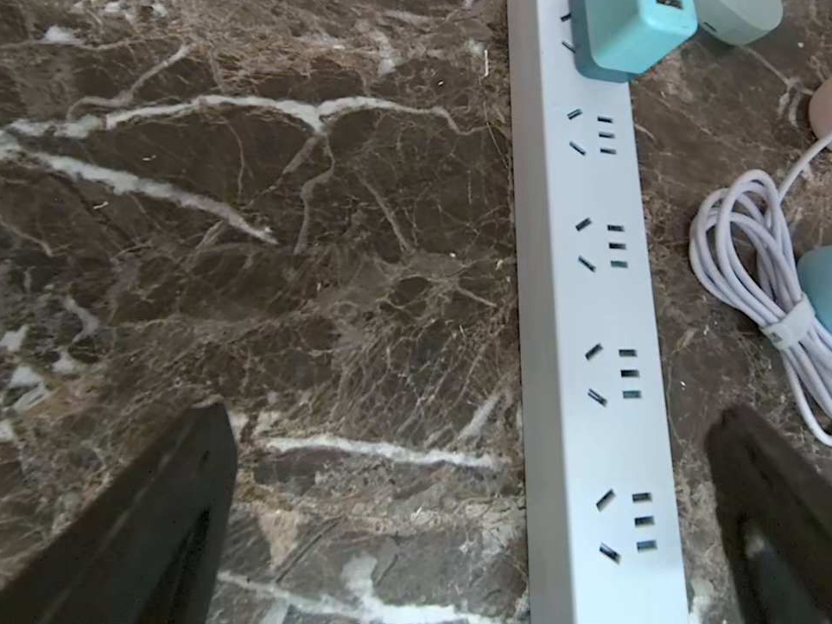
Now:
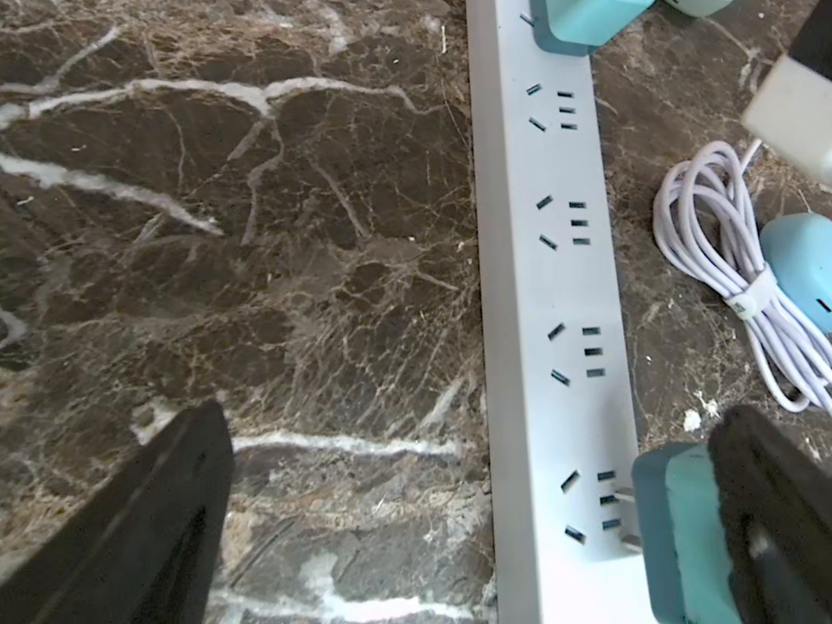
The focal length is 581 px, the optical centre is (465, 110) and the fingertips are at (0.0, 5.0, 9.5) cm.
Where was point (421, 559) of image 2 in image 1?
[456, 569]
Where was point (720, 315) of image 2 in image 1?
[755, 344]
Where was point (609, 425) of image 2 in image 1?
[644, 447]
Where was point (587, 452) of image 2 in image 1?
[622, 473]
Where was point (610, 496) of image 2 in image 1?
[645, 517]
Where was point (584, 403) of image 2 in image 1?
[620, 423]
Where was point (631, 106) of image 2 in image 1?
[668, 133]
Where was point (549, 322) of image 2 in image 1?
[586, 342]
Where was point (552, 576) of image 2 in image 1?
[586, 591]
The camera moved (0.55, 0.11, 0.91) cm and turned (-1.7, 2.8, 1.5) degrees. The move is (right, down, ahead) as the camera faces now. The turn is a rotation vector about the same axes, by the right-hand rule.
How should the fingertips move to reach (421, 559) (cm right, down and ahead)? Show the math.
In image 1: (456, 569)
Lens distortion: small
With the camera's turn undone = (456, 569) rotated by (1.7, -2.8, -1.5) degrees = (440, 543)
Shift in x = 440 − 421 = 19 px
Pixels from centre = 440 − 465 = -25 px
Depth = (focal length × move right − pixels from centre × move ahead) ÷ shift = (581 × 0.55 − (-25) × 0.91) ÷ 19 = (319.55 − (-22.75)) ÷ 19 = 342.3 ÷ 19 = 18.0 cm
Right of the camera ≈ -1.4 cm
Down from the camera ≈ 13.0 cm
From the fingertips = (right, down, depth) − fingertips = (-1.4, 13.0, 18.0) − (0.0, 5.0, 9.5) = (-1.4, 8.0, 8.5) cm
Would closing now pinch that exact spot? no
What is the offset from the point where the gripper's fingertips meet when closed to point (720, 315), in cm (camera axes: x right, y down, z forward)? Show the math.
In image 1: (755, 344)
Lens distortion: small
With the camera's turn undone = (755, 344) rotated by (1.7, -2.8, -1.5) degrees = (723, 312)
Shift in x = 723 − 720 = 3 px, too small to triangulate
Depth by eye ≈ 26.9 cm
Right of the camera ≈ 11.8 cm
Down from the camera ≈ 8.9 cm
From the fingertips = (right, down, depth) − fingertips = (11.8, 8.9, 26.9) − (0.0, 5.0, 9.5) = (11.8, 3.9, 17.4) cm
Would closing now pinch that exact spot? no
